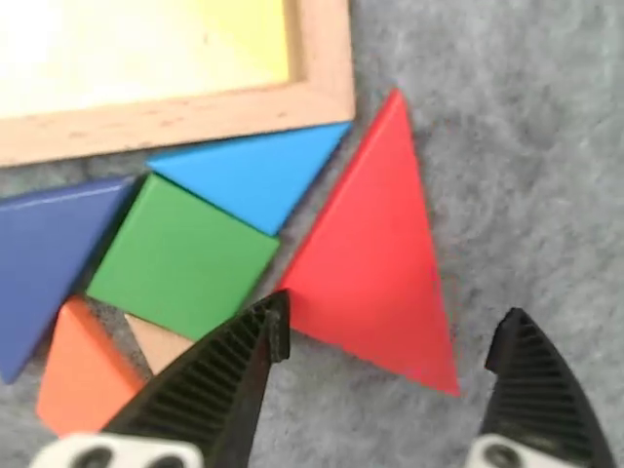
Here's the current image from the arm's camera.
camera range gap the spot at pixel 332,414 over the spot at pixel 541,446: 8.1 cm.
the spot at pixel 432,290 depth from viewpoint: 13.2 cm.
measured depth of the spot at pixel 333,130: 10.9 cm.
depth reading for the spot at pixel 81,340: 11.8 cm.
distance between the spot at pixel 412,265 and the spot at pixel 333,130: 4.7 cm.
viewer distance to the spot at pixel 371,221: 12.1 cm.
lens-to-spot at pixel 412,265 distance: 12.8 cm.
